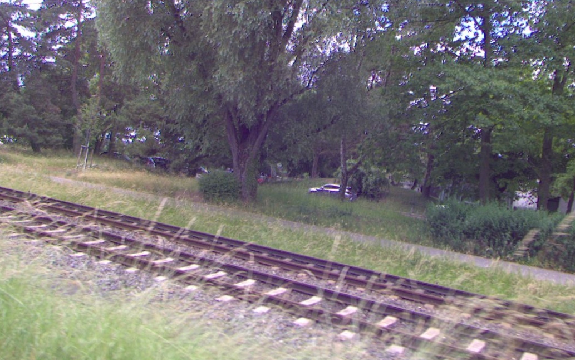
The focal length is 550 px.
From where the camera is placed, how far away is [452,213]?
20727 mm

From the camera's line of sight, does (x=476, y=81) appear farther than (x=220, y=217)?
Yes

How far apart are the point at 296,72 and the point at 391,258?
28.3 ft

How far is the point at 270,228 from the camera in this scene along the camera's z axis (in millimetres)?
18344

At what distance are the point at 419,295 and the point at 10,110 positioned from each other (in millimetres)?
37236

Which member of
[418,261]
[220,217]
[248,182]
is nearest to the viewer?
[418,261]

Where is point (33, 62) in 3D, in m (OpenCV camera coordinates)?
(-20.60, -9.17, 45.07)

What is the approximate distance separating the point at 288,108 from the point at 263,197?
15.5 ft

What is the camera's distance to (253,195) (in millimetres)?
25675

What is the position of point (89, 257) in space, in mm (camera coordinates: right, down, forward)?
(-3436, 1288, 9634)

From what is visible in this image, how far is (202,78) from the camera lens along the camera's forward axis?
988 inches

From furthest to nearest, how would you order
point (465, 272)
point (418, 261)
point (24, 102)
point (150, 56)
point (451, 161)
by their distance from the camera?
point (24, 102) → point (451, 161) → point (150, 56) → point (418, 261) → point (465, 272)

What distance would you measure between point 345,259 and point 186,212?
6355 mm

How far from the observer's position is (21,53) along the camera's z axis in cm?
4101

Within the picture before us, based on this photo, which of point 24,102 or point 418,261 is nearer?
point 418,261

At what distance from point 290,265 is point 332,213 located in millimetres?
16020

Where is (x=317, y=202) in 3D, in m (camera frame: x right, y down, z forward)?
(1.71, 1.20, 31.33)

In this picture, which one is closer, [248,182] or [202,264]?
[202,264]

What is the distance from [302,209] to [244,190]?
3204 mm

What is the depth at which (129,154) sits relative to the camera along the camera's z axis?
3720cm

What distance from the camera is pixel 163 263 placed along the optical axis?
33.9 feet

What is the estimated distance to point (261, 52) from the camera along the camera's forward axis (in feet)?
70.7

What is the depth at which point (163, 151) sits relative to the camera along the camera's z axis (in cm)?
3650
